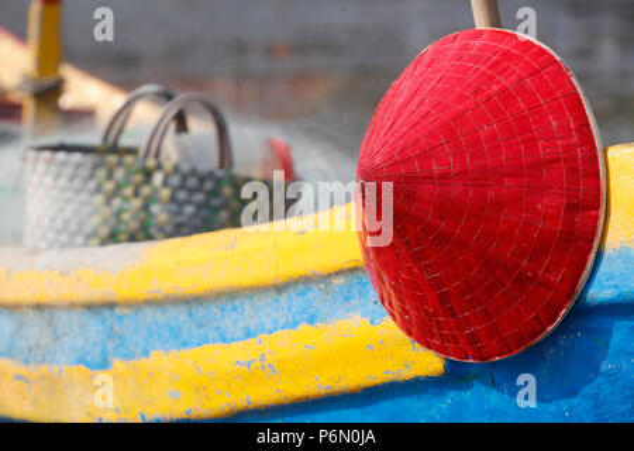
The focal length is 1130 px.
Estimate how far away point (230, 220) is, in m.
1.832
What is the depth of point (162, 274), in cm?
166.0
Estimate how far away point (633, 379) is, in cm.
134.9
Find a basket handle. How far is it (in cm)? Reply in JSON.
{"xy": [178, 110], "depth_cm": 190.3}
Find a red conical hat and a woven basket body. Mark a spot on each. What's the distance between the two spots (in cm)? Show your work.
Red conical hat: at (483, 195), depth ≈ 132.5 cm
Woven basket body: at (128, 188), depth ≈ 179.3 cm
Gap in the image plane ≈ 49.6 cm
Depth gap = 179.3 - 132.5 = 46.8 cm
Total distance = √(gap in the image plane² + depth gap²) = √(49.6² + 46.8²) = 68.2 cm
